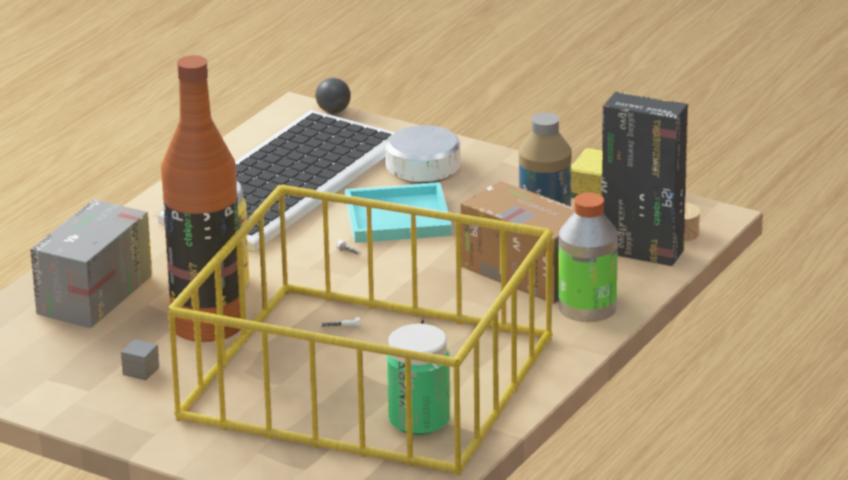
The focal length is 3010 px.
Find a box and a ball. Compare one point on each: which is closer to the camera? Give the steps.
Box: at (645, 175), depth ~ 318.1 cm
Ball: at (333, 95), depth ~ 353.2 cm
Compare the depths: 318.1 < 353.2
Closer: box
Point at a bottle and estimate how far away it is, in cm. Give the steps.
Pixel: (546, 160)
Edge pixels: (545, 113), (545, 197)
Apparent span = 197 - 113 = 84 px
True span ~ 9.1 cm
Depth = focal length * true span / apparent span = 3010 * 9.1 / 84 = 326.1 cm
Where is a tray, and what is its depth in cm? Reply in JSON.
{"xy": [398, 222], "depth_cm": 331.2}
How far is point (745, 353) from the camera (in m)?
4.576
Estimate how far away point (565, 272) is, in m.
3.105
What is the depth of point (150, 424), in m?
2.959
